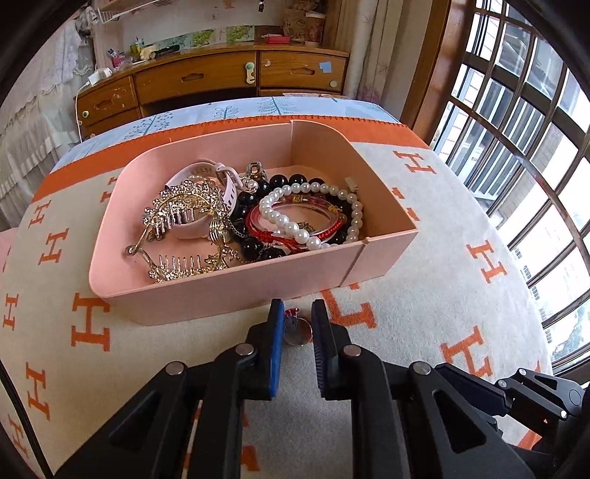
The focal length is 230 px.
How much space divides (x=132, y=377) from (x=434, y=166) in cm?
37.5

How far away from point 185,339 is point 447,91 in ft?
2.910

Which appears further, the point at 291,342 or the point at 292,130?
the point at 292,130

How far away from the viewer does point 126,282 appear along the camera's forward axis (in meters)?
0.113

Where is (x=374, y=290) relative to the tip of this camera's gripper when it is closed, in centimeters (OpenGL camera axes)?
(5.4, 0.8, -1.1)

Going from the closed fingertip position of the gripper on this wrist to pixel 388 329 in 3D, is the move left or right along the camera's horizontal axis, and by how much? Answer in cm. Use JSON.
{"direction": "right", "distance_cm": 6.0}

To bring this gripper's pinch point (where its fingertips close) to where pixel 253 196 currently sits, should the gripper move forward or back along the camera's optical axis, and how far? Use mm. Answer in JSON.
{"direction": "forward", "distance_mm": 27}

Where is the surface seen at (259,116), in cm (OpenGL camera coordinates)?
(-4.7, 18.3, -27.1)

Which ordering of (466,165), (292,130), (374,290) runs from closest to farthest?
(374,290) → (292,130) → (466,165)

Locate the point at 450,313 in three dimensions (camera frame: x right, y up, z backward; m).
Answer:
(0.115, -0.047, -0.133)

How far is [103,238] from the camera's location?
0.324 feet

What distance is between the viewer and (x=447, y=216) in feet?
0.627

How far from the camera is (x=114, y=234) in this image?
11.1 cm

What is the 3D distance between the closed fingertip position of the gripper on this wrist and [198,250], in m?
0.075

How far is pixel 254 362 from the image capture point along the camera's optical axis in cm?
7.6

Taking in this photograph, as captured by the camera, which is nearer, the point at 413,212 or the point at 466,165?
the point at 413,212

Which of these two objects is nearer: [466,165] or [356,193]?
[356,193]

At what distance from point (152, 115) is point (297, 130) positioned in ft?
3.082

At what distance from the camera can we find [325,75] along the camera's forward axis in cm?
68.1

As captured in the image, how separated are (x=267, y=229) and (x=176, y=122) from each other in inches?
11.04

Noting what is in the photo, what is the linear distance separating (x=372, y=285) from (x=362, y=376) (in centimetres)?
8.6

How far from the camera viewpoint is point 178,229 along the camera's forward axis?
0.129 m

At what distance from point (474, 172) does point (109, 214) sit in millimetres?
786

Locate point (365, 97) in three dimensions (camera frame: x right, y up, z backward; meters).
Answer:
(0.298, 0.629, -0.745)

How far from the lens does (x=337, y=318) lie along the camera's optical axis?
0.128 metres

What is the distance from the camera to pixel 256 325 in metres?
0.100

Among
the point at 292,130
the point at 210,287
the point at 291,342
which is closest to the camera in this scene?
the point at 210,287
